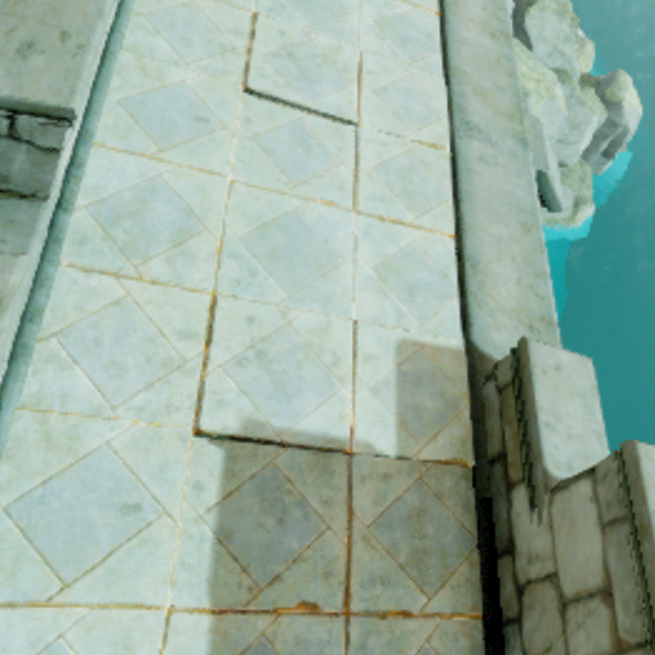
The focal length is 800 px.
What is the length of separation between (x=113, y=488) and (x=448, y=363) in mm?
2197

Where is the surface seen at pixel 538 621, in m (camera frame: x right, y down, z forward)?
(1.16, 1.53, 4.53)

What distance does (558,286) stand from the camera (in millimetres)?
40079

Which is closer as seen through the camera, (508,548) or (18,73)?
(18,73)

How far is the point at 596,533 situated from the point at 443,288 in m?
2.20

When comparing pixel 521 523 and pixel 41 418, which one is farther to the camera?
pixel 521 523

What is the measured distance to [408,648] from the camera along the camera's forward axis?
469 cm

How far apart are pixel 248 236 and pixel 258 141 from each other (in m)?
0.83

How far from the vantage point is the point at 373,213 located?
588 centimetres

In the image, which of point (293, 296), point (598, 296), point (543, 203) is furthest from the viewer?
point (598, 296)

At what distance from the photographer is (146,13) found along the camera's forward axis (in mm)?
5904

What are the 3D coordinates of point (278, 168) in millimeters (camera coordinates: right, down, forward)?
(-329, -1159, 5755)

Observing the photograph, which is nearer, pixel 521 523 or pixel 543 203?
pixel 521 523

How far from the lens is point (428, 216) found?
6066 mm

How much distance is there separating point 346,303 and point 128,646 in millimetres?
2233

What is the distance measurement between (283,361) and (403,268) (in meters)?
1.21

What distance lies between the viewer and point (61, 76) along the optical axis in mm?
3714

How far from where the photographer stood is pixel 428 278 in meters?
5.82

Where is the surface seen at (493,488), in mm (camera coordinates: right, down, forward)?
(1064, 966, 5158)

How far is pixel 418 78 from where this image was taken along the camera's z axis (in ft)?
22.0

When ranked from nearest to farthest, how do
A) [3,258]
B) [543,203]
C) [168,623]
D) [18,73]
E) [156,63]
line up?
[3,258] < [18,73] < [168,623] < [156,63] < [543,203]

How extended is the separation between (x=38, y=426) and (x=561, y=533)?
2738 mm

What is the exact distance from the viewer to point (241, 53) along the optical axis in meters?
6.08
